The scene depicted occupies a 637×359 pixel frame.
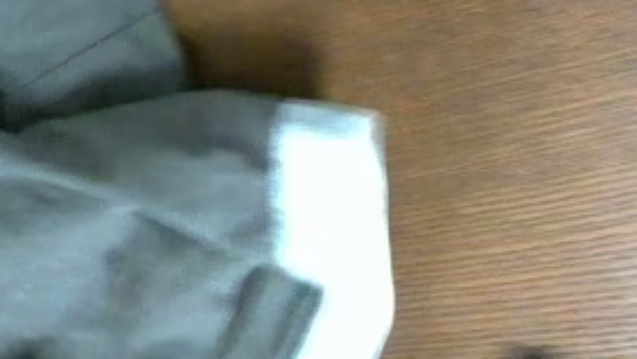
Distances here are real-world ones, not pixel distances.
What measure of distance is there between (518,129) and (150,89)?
106 mm

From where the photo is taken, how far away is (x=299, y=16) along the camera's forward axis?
20.4cm

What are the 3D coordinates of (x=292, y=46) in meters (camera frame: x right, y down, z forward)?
(-0.008, -0.038, 0.207)

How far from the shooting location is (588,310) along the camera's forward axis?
21.1 centimetres

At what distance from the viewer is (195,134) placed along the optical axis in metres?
0.21

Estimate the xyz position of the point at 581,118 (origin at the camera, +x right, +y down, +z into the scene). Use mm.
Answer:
(69, -16, 195)

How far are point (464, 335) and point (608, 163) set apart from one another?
0.214 feet

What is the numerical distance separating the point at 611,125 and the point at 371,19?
68mm

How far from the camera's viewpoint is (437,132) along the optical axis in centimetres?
20.5

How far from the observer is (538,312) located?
21.5 cm

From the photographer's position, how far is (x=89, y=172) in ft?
0.71

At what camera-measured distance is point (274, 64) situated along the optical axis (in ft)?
0.69

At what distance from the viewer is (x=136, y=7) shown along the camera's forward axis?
20.9 centimetres

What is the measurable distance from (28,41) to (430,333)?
150mm

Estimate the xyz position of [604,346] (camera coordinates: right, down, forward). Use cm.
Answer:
(7.9, 4.6, 21.3)

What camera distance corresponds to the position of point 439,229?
0.21 metres

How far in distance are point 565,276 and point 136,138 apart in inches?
5.05
